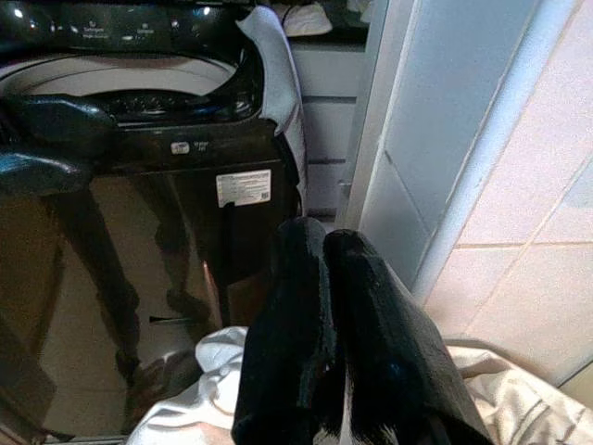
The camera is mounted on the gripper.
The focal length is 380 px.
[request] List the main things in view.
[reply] Black washing machine, black gripper fingers, pale fabric, grey cloth, drawers, tiled wall, door frame
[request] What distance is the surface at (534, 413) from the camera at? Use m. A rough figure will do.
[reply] 0.28 meters.
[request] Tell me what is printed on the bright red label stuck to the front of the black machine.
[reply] The label on the front of the machine is white, not red, and its print is too small to read.
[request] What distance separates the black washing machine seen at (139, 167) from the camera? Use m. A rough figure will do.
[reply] 0.42 meters.
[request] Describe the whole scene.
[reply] A glossy black washing machine stands on the left with a grey cloth draped over its right edge. Two black gripper fingers reach in from the bottom, with pale fabric around them. On the right are a light door frame and a tiled wall, and pale drawers can be seen behind the machine.
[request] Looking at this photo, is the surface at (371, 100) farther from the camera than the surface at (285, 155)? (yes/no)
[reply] No.
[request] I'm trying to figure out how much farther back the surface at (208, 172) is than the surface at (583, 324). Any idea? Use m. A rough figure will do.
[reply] 0.11 meters.
